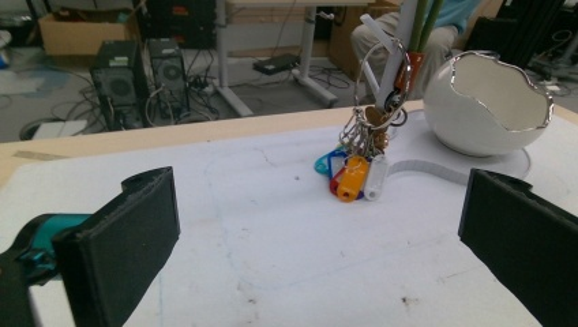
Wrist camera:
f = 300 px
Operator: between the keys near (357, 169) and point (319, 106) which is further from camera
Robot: point (319, 106)
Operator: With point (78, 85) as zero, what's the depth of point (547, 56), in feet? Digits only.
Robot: 3.6
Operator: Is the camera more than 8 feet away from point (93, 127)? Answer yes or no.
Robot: No
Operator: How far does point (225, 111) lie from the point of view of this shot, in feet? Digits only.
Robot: 5.7
